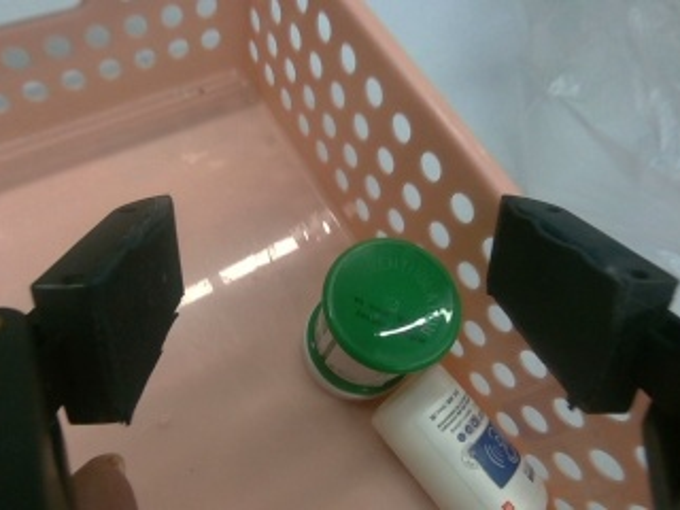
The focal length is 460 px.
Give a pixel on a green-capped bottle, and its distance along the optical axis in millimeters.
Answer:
(383,319), 128 millimeters

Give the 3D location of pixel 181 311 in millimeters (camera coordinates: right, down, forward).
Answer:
(-60, 21, 171)

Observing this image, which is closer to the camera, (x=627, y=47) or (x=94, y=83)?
(x=94, y=83)

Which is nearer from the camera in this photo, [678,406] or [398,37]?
[678,406]

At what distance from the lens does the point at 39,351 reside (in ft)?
0.220

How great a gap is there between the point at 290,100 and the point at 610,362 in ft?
0.508

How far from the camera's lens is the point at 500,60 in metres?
0.248

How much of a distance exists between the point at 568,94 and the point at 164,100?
20.3 cm

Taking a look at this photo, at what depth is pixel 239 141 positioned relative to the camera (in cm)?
20.5

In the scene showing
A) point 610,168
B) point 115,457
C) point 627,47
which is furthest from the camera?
point 627,47

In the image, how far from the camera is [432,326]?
0.128 metres

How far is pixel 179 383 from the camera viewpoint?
0.160m

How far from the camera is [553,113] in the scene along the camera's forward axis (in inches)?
9.44

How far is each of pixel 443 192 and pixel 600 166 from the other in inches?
5.54

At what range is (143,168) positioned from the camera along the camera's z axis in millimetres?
191

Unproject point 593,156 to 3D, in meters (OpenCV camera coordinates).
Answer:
(0.124, -0.049, 0.234)

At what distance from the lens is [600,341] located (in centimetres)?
8.0
